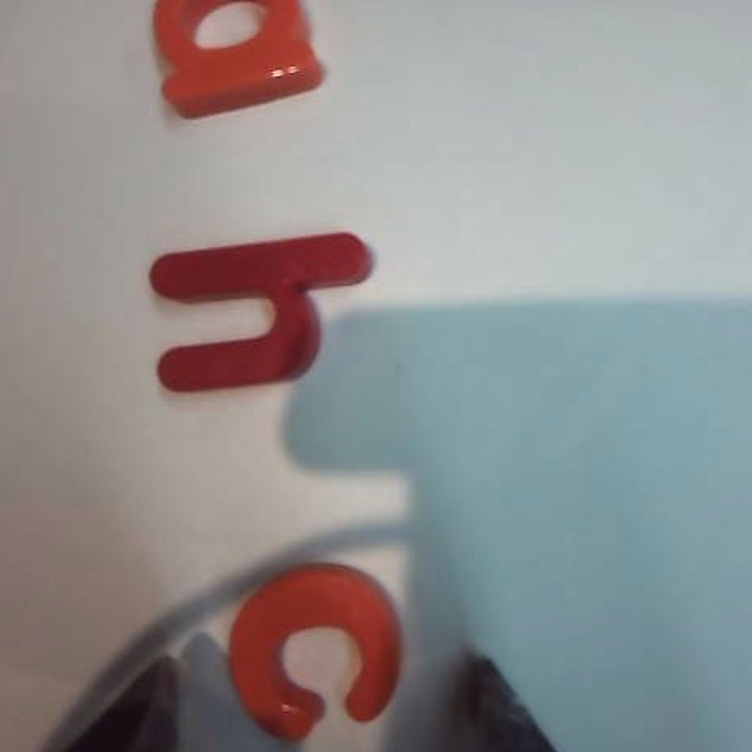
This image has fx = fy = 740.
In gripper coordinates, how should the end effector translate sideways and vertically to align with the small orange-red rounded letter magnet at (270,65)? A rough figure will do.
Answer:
To center the small orange-red rounded letter magnet at (270,65) on the tool axis, the gripper moves 1 centimetre to the left and 7 centimetres up.
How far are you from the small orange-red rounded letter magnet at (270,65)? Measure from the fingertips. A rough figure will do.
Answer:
The fingertips are 9 centimetres from the small orange-red rounded letter magnet at (270,65).
